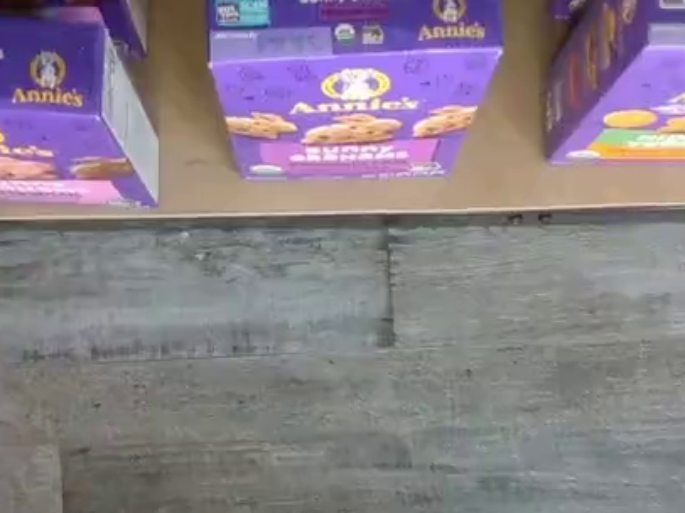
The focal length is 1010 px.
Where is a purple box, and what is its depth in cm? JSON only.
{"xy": [353, 71], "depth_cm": 49.1}
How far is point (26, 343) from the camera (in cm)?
72.5
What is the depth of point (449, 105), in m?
0.543
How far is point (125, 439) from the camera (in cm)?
72.2
